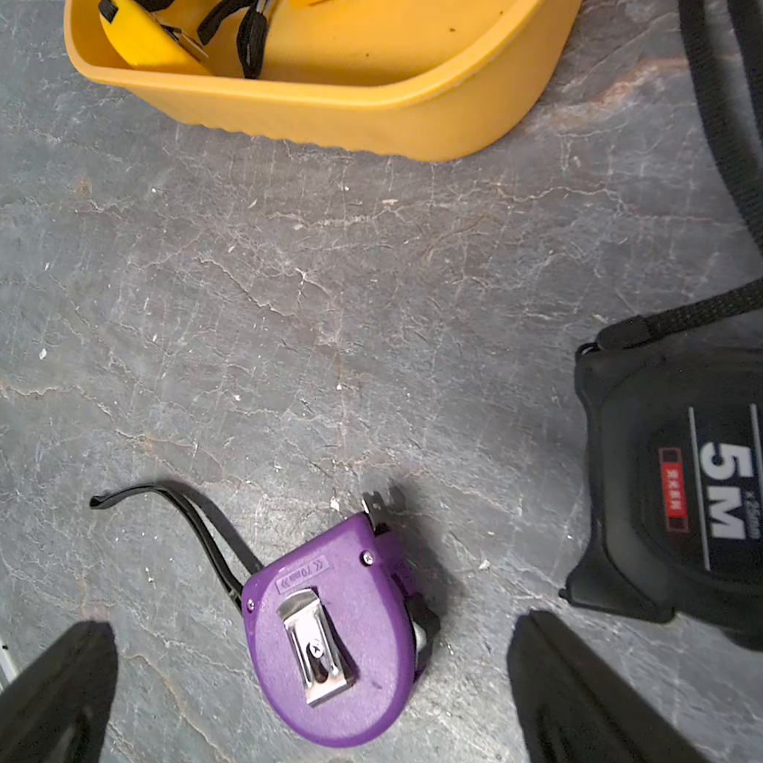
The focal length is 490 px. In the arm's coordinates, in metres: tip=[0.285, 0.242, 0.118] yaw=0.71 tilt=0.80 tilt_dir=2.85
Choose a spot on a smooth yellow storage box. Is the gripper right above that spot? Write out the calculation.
Smooth yellow storage box: at (442, 72)
Spot straight below the gripper: (452, 570)
Error right in the picture ≈ 0.020 m (measured in the arm's xy plane; from this camera angle, the point appears left of the landing spot)
Error up in the picture ≈ 0.144 m
Picture right, in the arm's axes = (cos(yaw), sin(yaw)) = (cos(0.71), sin(0.71)) = (0.758, 0.652)
Picture up, in the arm's axes = (-sin(yaw), cos(yaw)) = (-0.652, 0.758)
Move = error right × picture right + error up × picture up = 0.020 × (0.758, 0.652) + 0.144 × (-0.652, 0.758) = (-0.079, 0.122) m
Goal = tip + move = (0.285, 0.242) + (-0.079, 0.122) = (0.206, 0.364) m
Length of the move = √((-0.079)² + 0.122²) = 0.145 m
Lined up (within 0.02 m)? 0.145 ≥ 0.02, so no
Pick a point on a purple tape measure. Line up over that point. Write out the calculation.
Purple tape measure: at (339, 619)
Spot straight below the gripper: (452, 570)
Error right in the picture ≈ -0.034 m
Error up in the picture ≈ -0.015 m
Picture right, in the arm's axes = (cos(yaw), sin(yaw)) = (cos(0.71), sin(0.71)) = (0.758, 0.652)
Picture up, in the arm's axes = (-sin(yaw), cos(yaw)) = (-0.652, 0.758)
Move = error right × picture right + error up × picture up = -0.034 × (0.758, 0.652) + (-0.015) × (-0.652, 0.758) = (-0.016, -0.034) m
Goal = tip + move = (0.285, 0.242) + (-0.016, -0.034) = (0.269, 0.208) m
Length of the move = √((-0.016)² + (-0.034)²) = 0.038 m
Already lined up (within 0.02 m)? 0.038 ≥ 0.02, so no
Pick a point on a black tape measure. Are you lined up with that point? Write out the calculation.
Black tape measure: at (751, 480)
Spot straight below the gripper: (452, 570)
Error right in the picture ≈ 0.083 m
Error up in the picture ≈ 0.033 m
Picture right, in the arm's axes = (cos(yaw), sin(yaw)) = (cos(0.71), sin(0.71)) = (0.758, 0.652)
Picture up, in the arm's axes = (-sin(yaw), cos(yaw)) = (-0.652, 0.758)
Move = error right × picture right + error up × picture up = 0.083 × (0.758, 0.652) + 0.033 × (-0.652, 0.758) = (0.041, 0.079) m
Goal = tip + move = (0.285, 0.242) + (0.041, 0.079) = (0.326, 0.321) m
Length of the move = √(0.041² + 0.079²) = 0.089 m
Lined up (within 0.02 m)? 0.089 ≥ 0.02, so no
